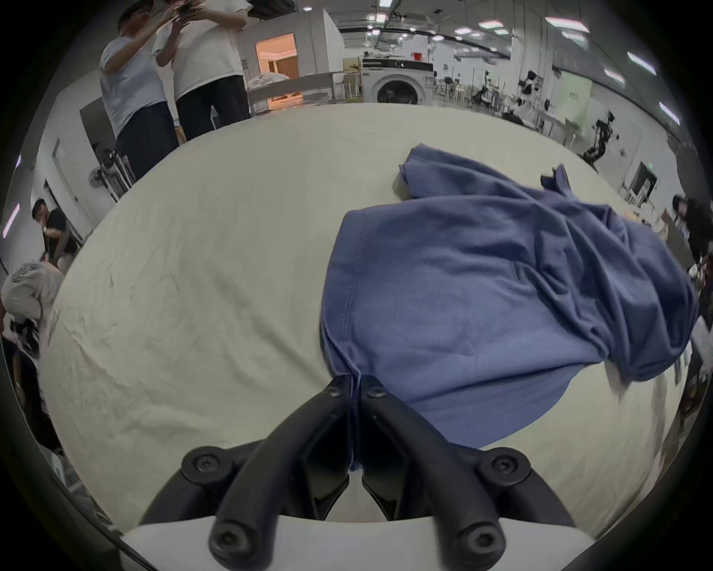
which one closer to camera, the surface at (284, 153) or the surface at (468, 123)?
The surface at (284, 153).

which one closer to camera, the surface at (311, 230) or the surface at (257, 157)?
The surface at (311, 230).

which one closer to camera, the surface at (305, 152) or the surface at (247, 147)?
The surface at (305, 152).

